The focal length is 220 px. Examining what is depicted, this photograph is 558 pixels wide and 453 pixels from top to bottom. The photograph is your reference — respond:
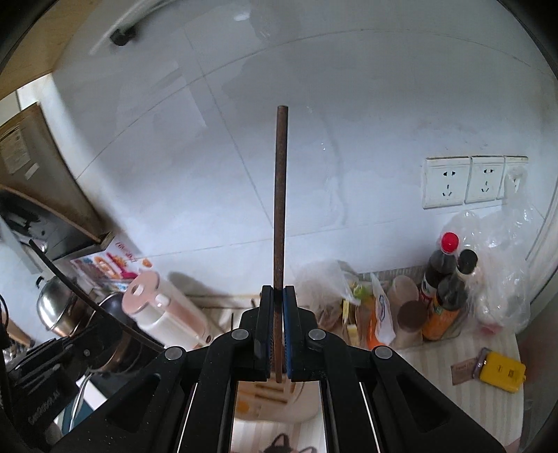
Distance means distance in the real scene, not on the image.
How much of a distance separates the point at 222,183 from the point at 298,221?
0.144 meters

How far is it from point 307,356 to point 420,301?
1.200 feet

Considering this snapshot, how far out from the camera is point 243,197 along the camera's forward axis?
34.8 centimetres

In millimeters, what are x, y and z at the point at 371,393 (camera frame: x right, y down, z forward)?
(34, 59, 58)

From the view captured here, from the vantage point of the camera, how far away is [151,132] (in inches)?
10.74

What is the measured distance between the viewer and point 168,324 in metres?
0.432

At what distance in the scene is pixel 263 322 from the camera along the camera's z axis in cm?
8.7

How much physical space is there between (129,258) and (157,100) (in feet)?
1.654

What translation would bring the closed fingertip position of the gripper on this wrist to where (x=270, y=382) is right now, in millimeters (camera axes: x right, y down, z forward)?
(-13, 160, 110)

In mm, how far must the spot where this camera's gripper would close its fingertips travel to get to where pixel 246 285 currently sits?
424

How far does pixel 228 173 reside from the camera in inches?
12.52

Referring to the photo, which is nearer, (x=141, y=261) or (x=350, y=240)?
(x=350, y=240)

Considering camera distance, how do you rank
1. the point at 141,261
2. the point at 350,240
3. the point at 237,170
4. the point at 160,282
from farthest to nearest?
the point at 141,261, the point at 160,282, the point at 350,240, the point at 237,170

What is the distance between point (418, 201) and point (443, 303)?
17.9cm

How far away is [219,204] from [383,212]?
28.3cm

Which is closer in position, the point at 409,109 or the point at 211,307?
the point at 409,109

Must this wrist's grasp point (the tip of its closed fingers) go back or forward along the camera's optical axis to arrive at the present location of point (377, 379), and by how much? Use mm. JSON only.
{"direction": "back", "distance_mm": 74}

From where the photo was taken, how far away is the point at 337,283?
0.379 m

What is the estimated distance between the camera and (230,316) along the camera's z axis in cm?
59.5

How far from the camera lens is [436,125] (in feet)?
0.681

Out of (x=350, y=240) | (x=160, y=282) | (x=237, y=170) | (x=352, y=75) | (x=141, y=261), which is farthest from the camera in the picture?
(x=141, y=261)

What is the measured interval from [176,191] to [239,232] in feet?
0.472

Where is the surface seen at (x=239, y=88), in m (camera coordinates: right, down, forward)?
(-0.051, -0.187, 0.223)

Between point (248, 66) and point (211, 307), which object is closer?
point (248, 66)

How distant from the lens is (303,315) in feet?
0.308

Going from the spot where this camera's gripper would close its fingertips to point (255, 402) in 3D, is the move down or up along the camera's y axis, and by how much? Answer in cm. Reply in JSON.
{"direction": "down", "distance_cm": 18.5}

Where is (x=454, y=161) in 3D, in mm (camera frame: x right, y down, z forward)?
(273, -116, 236)
